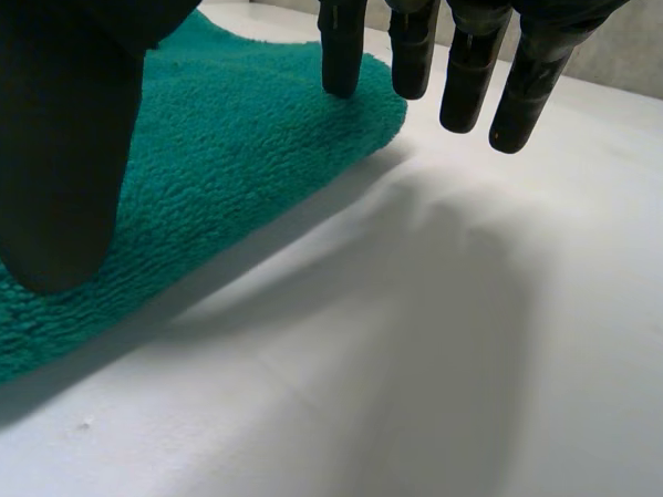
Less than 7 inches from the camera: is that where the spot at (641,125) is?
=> no
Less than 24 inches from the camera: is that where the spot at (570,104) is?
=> yes
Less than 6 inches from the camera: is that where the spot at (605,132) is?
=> no
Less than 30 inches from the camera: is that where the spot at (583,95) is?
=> yes
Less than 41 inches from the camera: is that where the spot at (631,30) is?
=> yes
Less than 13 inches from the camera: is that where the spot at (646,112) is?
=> no
